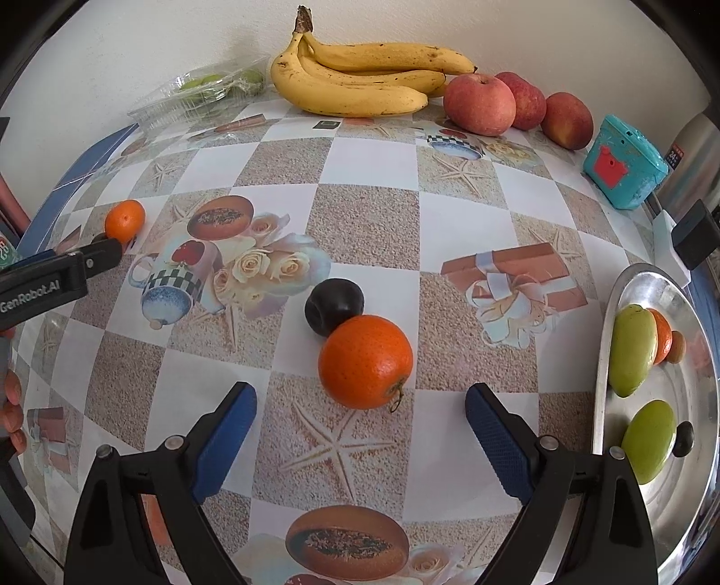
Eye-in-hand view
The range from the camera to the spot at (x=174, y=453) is 6 centimeters.
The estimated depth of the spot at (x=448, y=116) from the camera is 22 centimeters.
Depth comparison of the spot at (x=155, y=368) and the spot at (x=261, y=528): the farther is the spot at (x=155, y=368).
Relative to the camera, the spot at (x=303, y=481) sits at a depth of 10 centimeters.
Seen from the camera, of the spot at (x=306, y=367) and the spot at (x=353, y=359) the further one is the spot at (x=306, y=367).
